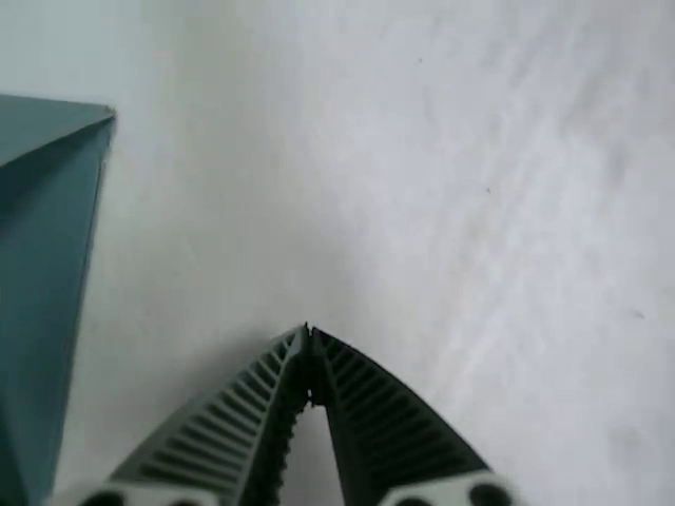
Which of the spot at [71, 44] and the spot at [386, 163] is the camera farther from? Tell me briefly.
The spot at [71, 44].
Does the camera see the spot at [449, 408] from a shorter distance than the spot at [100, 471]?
Yes.
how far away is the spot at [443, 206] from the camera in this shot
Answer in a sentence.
The camera is 13.5 cm from the spot at [443, 206].
